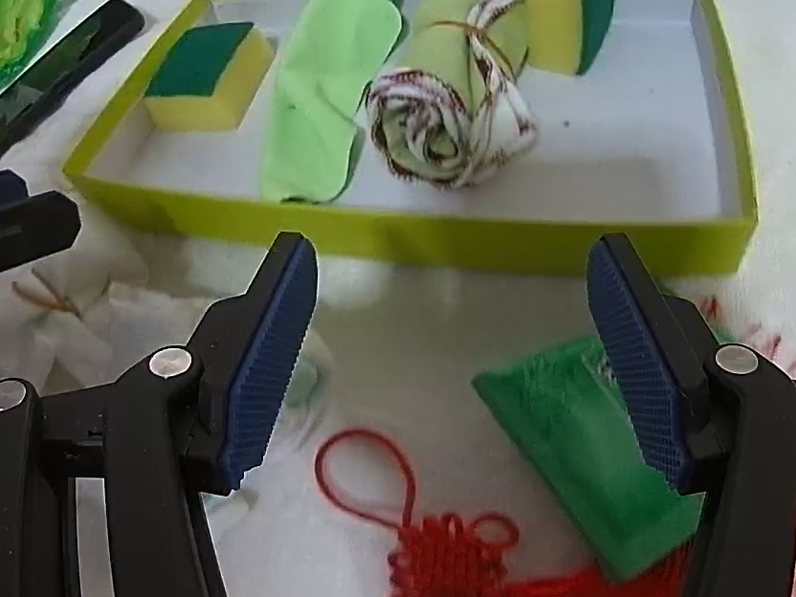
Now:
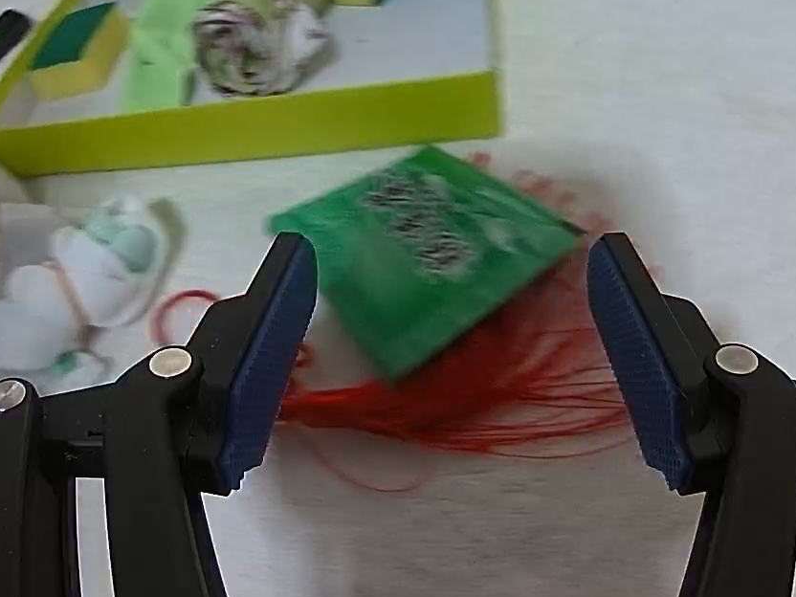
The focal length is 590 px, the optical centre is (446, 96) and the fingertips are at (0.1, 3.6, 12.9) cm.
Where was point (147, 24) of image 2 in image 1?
[295, 62]
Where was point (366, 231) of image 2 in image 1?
[598, 409]
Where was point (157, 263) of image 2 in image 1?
[320, 396]
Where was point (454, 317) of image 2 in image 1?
[692, 517]
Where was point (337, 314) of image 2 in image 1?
[560, 502]
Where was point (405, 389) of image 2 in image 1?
[626, 589]
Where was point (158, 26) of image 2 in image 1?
[309, 66]
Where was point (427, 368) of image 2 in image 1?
[653, 571]
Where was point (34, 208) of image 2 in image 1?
[154, 297]
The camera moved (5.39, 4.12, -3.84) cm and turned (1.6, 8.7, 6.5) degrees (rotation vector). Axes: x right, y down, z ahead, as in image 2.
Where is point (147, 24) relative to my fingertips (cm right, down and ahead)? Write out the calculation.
Same point in image 1: (295, 62)
Lens distortion: too large to triangulate
Depth ≈ 28.7 cm
Right of the camera ≈ -16.1 cm
Down from the camera ≈ -3.9 cm
From the fingertips = (right, down, depth) − fingertips = (-16.1, -3.9, 28.7) − (0.1, 3.6, 12.9) = (-16.2, -7.5, 15.8) cm
Is that point where the fingertips would close? no
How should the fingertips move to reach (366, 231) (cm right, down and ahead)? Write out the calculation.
Same point in image 1: (598, 409)
Lens distortion: too large to triangulate
Depth ≈ 17.8 cm
Right of the camera ≈ -2.5 cm
Down from the camera ≈ 4.2 cm
From the fingertips = (right, down, depth) − fingertips = (-2.5, 4.2, 17.8) − (0.1, 3.6, 12.9) = (-2.6, 0.6, 4.9) cm
Is that point where the fingertips would close? no
